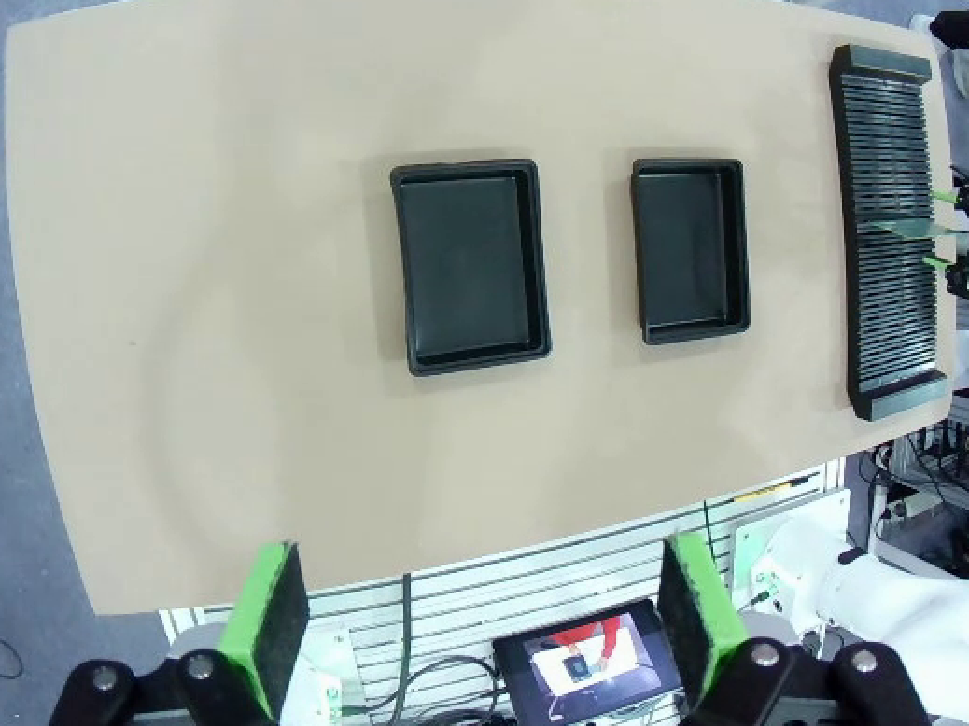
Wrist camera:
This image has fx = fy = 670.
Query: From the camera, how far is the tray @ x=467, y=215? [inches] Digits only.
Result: 24.8
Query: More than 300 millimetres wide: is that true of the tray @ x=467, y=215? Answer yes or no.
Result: No
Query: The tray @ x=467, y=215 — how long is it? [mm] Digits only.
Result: 189
